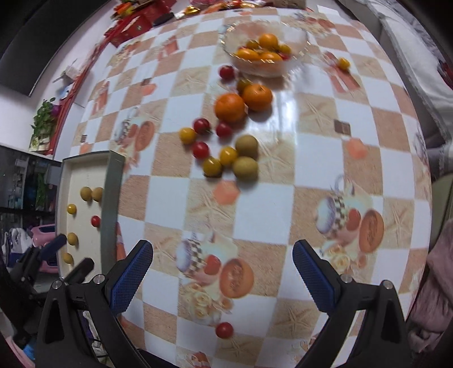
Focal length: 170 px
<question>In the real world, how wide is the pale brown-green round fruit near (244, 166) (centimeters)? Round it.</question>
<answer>3 cm.</answer>
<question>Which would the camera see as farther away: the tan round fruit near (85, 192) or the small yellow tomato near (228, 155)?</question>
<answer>The tan round fruit.</answer>
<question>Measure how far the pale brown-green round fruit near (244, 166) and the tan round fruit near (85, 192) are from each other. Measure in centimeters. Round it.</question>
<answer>28 cm.</answer>
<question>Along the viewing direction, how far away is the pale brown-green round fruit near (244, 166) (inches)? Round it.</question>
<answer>7 in.</answer>
